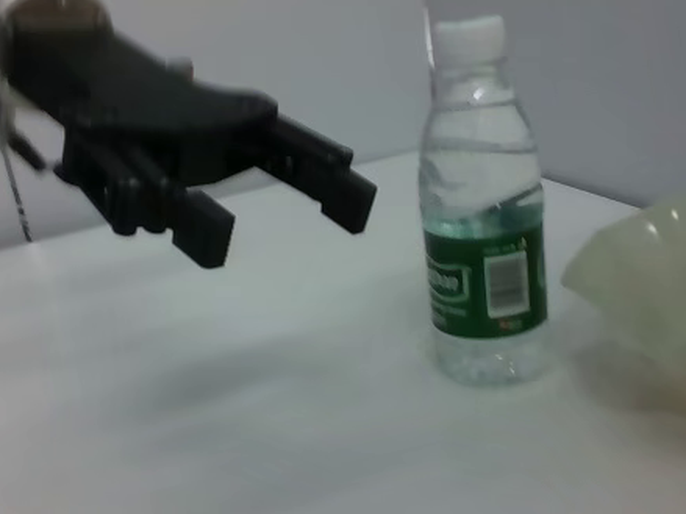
How much distance separates the camera from the bottle located at (482, 217)? Tell me briefly.
Answer:
Measured from the camera, the bottle located at (482, 217) is 17.2 in away.
For this image, is the camera closer to the spot at (142, 349) or not, when compared with the spot at (97, 82)? Yes or no?
Answer:
no
Where along the depth axis is the spot at (472, 405), counting from the camera? Tell me briefly.
Answer:
The spot at (472, 405) sits 18.1 in from the camera.
Less than 30 in between the lens and the spot at (364, 494)? Yes or no?
Answer:
yes
Judging from the image, how far is the bottle located at (482, 217) from the spot at (157, 392)? Tell me briefly.
Answer:
The bottle located at (482, 217) and the spot at (157, 392) sit about 8.1 in from each other.
